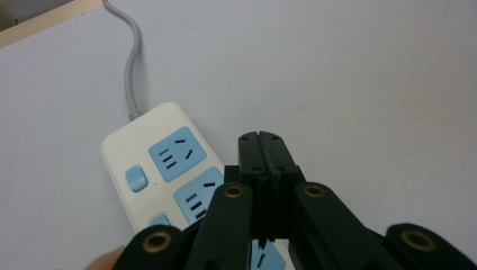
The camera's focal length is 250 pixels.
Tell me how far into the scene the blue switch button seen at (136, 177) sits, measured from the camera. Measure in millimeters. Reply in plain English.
The estimated depth of the blue switch button seen at (136, 177) from the camera is 171 millimeters.
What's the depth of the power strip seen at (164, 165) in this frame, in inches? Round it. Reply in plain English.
The power strip seen at (164, 165) is at a depth of 7 inches.
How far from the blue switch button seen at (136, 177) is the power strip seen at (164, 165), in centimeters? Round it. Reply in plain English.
As the crow flies, the power strip seen at (164, 165) to the blue switch button seen at (136, 177) is 2 centimeters.
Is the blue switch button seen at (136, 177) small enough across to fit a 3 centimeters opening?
yes
